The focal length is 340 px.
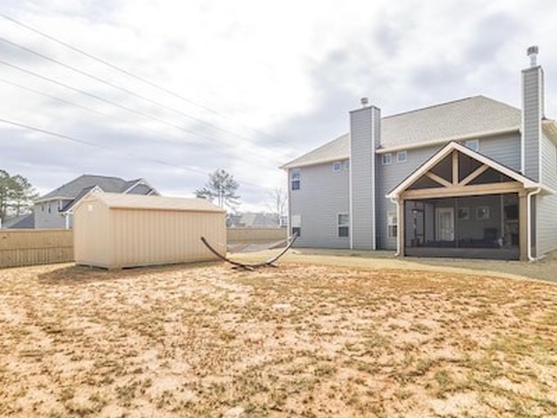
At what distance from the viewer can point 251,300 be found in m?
6.82

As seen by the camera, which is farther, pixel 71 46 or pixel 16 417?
pixel 71 46

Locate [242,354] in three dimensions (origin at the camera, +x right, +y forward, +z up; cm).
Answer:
(-40, 426, -182)

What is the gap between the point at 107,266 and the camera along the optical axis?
12.8 m

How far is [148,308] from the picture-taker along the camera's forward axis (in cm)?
671

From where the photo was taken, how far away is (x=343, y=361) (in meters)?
3.85

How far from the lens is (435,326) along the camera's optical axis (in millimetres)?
4686

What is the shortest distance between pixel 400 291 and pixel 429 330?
232cm

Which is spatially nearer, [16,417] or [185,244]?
[16,417]

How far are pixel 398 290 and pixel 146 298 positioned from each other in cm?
533

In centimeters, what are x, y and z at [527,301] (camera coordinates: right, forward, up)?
(467, 568, -174)

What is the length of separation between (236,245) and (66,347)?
21881 mm

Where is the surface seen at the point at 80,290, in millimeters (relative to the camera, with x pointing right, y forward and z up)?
(-4621, 8898, -1999)

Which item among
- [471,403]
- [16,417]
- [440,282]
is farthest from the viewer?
[440,282]

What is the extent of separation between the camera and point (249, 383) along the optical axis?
11.6 ft

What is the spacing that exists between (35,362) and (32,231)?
1354cm

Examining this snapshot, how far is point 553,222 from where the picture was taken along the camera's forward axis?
14878 mm

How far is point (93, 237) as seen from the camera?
13.7 metres

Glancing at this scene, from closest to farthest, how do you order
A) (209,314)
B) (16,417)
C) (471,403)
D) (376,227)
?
(471,403) → (16,417) → (209,314) → (376,227)

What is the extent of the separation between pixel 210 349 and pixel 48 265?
45.2 ft

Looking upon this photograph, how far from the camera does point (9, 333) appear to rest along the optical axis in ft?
18.7

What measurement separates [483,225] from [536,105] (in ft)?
22.7

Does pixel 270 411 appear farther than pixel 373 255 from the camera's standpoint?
No
